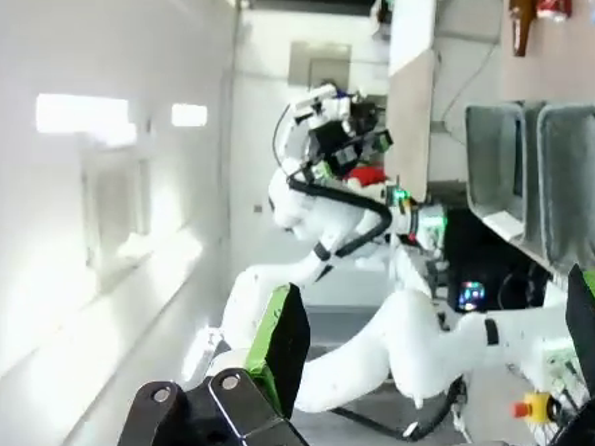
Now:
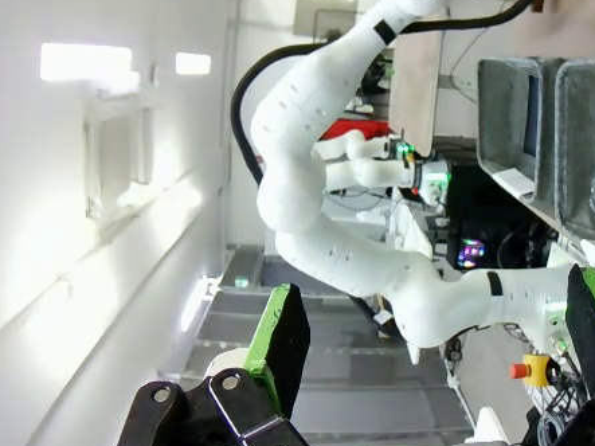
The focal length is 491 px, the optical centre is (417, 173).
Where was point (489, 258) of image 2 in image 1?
[490, 300]
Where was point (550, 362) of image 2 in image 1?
[550, 399]
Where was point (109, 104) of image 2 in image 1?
[106, 155]
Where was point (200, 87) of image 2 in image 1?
[197, 139]
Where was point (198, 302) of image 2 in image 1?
[200, 353]
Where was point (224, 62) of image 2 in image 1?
[221, 113]
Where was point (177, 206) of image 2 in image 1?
[177, 256]
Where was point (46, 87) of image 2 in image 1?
[43, 139]
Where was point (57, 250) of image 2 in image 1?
[57, 300]
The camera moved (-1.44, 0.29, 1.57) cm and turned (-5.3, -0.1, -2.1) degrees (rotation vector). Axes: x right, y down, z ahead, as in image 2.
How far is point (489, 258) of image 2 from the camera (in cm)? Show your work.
Same point in image 1: (490, 300)
Lens distortion: small
With the camera's turn undone = (490, 300) rotated by (5.3, 0.1, 2.1) degrees = (486, 255)
Shift in x = 486 - 489 = -3 px, too small to triangulate
Depth ≈ 263.9 cm
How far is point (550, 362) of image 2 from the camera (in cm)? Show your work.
Same point in image 1: (550, 399)
Lens distortion: too large to triangulate
Depth ≈ 101.4 cm
